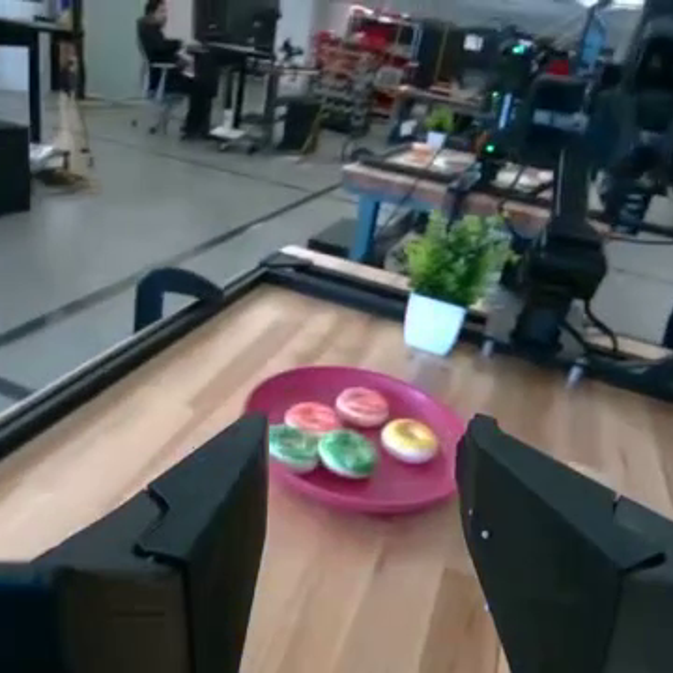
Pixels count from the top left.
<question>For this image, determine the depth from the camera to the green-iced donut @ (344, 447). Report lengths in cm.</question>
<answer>48.3 centimetres</answer>
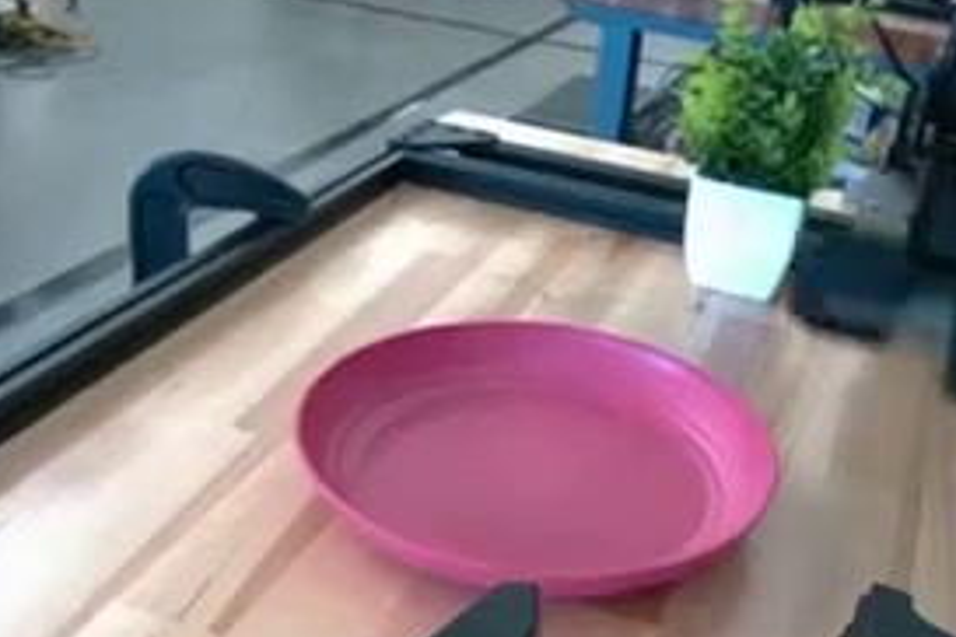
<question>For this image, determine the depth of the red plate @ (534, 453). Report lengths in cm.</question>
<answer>49.8 centimetres</answer>
